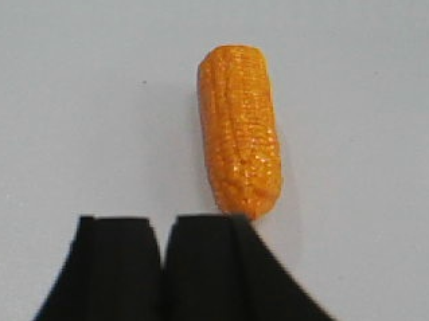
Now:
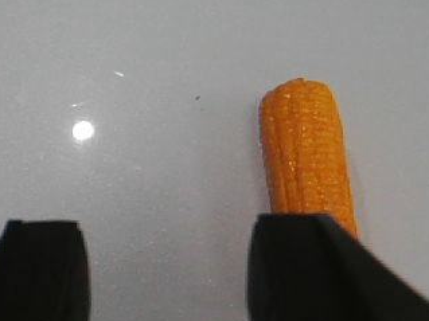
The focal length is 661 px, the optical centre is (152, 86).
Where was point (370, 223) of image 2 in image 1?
[295, 176]
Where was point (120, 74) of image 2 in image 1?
[77, 71]
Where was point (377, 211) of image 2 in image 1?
[302, 168]
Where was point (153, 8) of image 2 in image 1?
[114, 35]
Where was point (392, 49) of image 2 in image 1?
[318, 71]
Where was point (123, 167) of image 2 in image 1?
[69, 127]
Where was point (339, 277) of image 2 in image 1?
on the gripper
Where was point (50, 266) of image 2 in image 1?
on the gripper
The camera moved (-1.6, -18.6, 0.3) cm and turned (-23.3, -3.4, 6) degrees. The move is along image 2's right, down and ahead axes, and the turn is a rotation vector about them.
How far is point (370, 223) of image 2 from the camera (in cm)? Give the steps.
In image 1: (295, 176)
Lens distortion: small
With the camera's turn undone = (295, 176) rotated by (23.3, 3.4, -6) degrees = (337, -117)
Disparity in y = -117 - 223 = -340 px
Pixels from centre = -117 - 86 = -203 px
Depth = (focal length * move down - pixels from centre * move ahead) / disparity = (661 * (-18.6) - (-203) * 0.3) / (-340) = (-12294.6 - (-60.9)) / (-340) = -12233.7 / (-340) = 36.0 cm
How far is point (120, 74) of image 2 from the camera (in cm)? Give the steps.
In image 1: (77, 71)
Lens distortion: small
With the camera's turn undone = (77, 71) rotated by (23.3, 3.4, -6) degrees = (95, -208)
Disparity in y = -208 - 74 = -282 px
Pixels from centre = -208 - 86 = -294 px
Depth = (focal length * move down - pixels from centre * move ahead) / disparity = (661 * (-18.6) - (-294) * 0.3) / (-282) = (-12294.6 - (-88.2)) / (-282) = -12206.4 / (-282) = 43.3 cm
